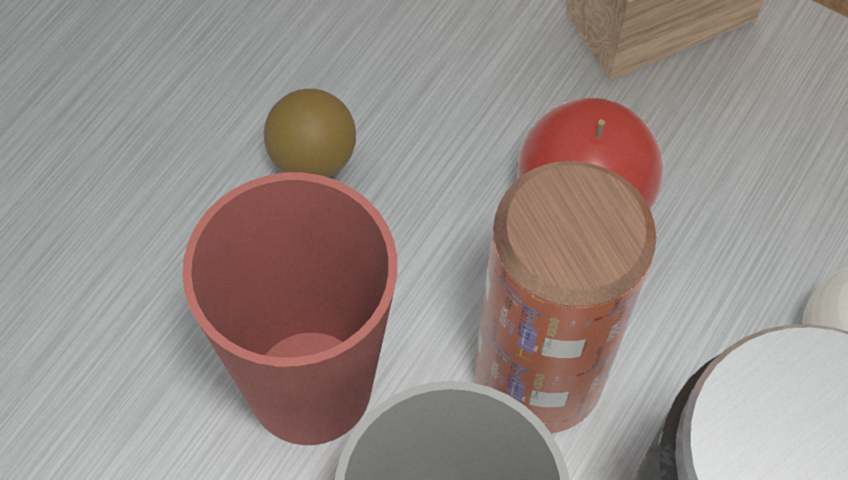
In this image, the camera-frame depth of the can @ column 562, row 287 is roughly 42.9 centimeters.
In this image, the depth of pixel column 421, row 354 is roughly 56.2 centimeters.
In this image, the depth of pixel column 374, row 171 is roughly 60.1 centimeters.
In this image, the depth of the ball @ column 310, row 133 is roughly 56.6 centimeters.
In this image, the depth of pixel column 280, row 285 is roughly 52.5 centimeters.
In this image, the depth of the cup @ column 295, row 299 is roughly 53.7 centimeters.
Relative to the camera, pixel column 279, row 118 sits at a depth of 57.0 centimeters.
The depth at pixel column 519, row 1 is 64.4 centimeters.
